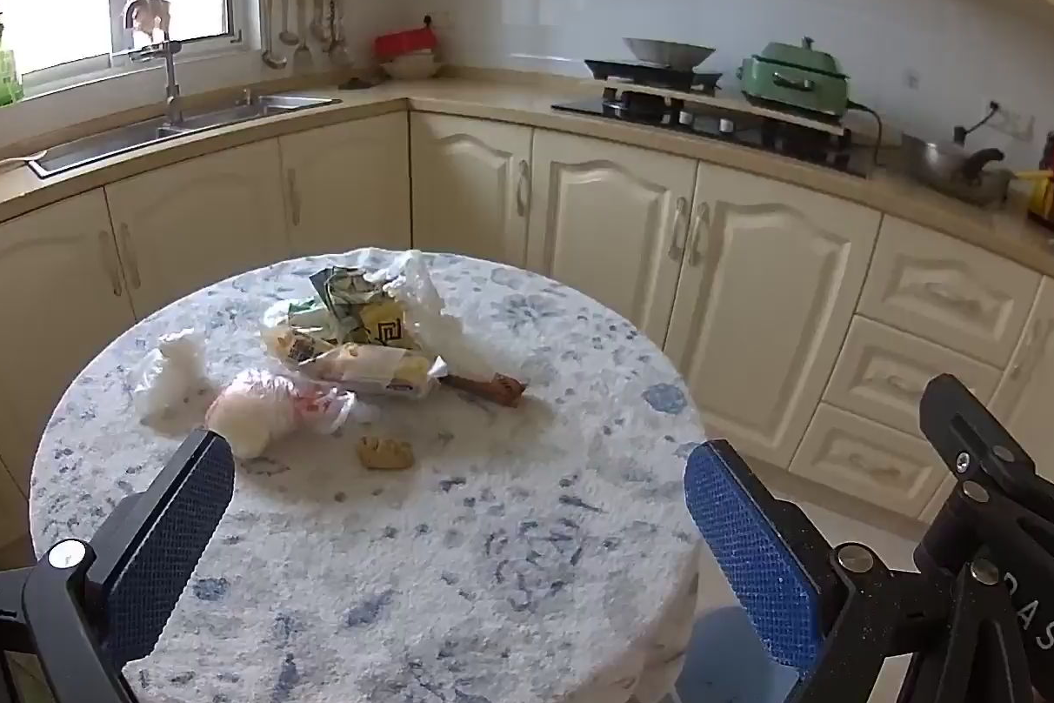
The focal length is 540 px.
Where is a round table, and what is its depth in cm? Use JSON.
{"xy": [421, 591], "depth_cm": 26.8}
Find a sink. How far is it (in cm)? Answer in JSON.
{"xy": [177, 134], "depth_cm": 105.6}
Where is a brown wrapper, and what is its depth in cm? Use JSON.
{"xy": [499, 391], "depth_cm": 42.1}
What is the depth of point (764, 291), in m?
0.989
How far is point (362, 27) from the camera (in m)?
1.867
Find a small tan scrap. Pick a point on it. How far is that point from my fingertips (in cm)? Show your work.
Where the fingertips would meet: pixel (455, 425), depth: about 13.1 cm
Small tan scrap: pixel (386, 453), depth: about 36.0 cm
Ahead = object depth - fingertip depth = 36.0 - 13.1 = 22.9 cm
Right of the fingertips: about -4.8 cm
Down from the fingertips: about 8.2 cm
Straight-line distance = sqrt(ahead^2 + right^2 + down^2) = sqrt(22.9^2 + (-4.8)^2 + 8.2^2) = 24.8 cm
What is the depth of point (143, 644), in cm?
6.3
